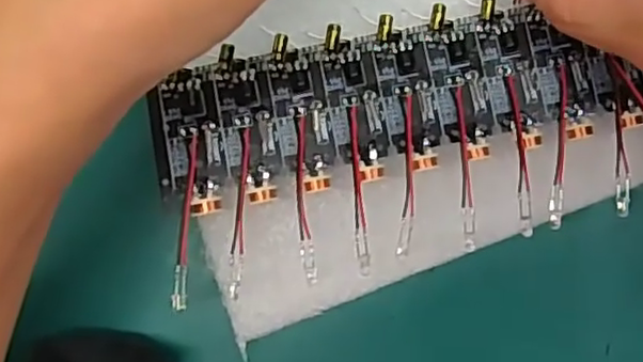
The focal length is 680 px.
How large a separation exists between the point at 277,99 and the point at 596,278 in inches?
4.44

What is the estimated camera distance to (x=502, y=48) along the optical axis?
196 mm

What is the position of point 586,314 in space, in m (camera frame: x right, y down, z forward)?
(0.083, 0.042, 0.210)

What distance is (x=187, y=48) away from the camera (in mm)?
127

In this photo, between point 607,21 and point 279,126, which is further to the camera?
point 279,126

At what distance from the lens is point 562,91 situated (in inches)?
7.64

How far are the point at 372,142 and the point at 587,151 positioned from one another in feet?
0.217

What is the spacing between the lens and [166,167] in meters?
0.203

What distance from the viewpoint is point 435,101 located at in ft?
0.647

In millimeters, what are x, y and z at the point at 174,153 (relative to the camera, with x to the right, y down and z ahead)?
(-41, -9, 202)

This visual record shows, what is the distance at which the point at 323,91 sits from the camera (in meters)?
0.200

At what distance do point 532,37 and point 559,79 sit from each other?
0.015 meters

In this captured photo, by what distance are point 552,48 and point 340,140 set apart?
2.74 inches

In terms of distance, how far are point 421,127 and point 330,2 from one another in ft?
0.152

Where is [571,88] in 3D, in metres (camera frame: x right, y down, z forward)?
(0.075, -0.028, 0.194)

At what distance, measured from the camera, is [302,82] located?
0.201m

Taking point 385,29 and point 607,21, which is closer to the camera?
point 607,21

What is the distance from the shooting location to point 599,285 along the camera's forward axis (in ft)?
0.681

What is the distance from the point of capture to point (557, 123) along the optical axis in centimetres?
19.4

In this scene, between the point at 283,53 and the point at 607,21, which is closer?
the point at 607,21

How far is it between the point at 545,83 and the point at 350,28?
6.1 centimetres
